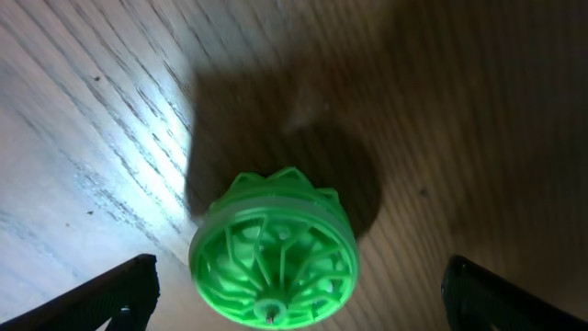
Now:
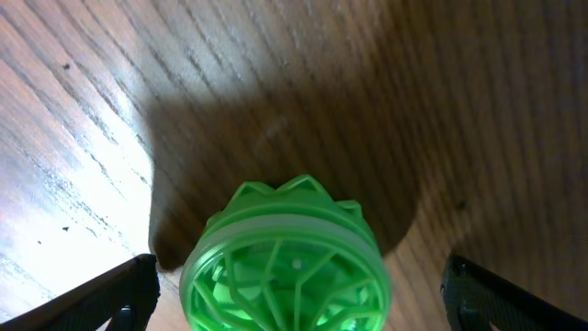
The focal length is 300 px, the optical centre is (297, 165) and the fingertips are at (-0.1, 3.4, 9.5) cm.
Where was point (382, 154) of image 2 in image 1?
[354, 150]
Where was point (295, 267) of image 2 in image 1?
[281, 238]
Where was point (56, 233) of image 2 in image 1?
[82, 217]
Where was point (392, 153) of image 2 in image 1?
[362, 149]
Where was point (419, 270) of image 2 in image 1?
[389, 248]
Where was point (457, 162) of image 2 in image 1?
[415, 155]
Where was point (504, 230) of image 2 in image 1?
[458, 212]
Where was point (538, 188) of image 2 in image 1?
[483, 177]
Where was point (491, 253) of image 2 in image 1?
[449, 232]
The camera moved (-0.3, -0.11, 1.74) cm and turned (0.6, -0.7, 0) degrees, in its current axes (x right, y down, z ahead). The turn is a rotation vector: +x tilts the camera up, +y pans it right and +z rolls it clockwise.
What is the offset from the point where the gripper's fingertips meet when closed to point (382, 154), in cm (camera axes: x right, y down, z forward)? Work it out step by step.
Match in image 1: (354, 150)
Lens distortion: small
With the camera's turn undone = (354, 150) rotated by (-0.6, 0.7, 0) degrees = (358, 153)
Disparity in x = 358 − 382 = -24 px
Pixels from centre = 358 − 297 = 61 px
Depth = (focal length × move right − pixels from centre × move ahead) ÷ disparity = (300 × (-0.3) − 61 × 1.74) ÷ (-24) = (-90 − 106.14) ÷ (-24) = -196.14 ÷ (-24) = 8.2 cm
Right of the camera = (x − centre x) × depth ÷ focal length = (382 − 297) × 8.2 ÷ 300 = 2.3 cm
Down from the camera = (y − centre y) × depth ÷ focal length = (154 − 165) × 8.2 ÷ 300 = -0.3 cm
From the fingertips = (right, down, depth) − fingertips = (2.3, -0.3, 8.2) − (-0.1, 3.4, 9.5) = (2.4, -3.7, -1.3) cm
Between the fingers? no
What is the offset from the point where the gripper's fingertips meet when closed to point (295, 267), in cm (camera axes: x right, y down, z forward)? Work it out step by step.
Match in image 1: (281, 238)
Lens distortion: small
With the camera's turn undone = (281, 238) rotated by (-0.6, 0.7, 0) degrees = (285, 241)
Disparity in y = 241 − 267 = -26 px
Pixels from centre = 241 − 165 = 76 px
Depth = (focal length × move down − pixels from centre × move ahead) ÷ disparity = (300 × (-0.11) − 76 × 1.74) ÷ (-26) = (-33 − 132.24) ÷ (-26) = -165.24 ÷ (-26) = 6.4 cm
Right of the camera = (x − centre x) × depth ÷ focal length = (295 − 297) × 6.4 ÷ 300 = 0.0 cm
Down from the camera = (y − centre y) × depth ÷ focal length = (267 − 165) × 6.4 ÷ 300 = 2.2 cm
From the fingertips = (right, down, depth) − fingertips = (0.0, 2.2, 6.4) − (-0.1, 3.4, 9.5) = (0.1, -1.2, -3.1) cm
Between the fingers? no
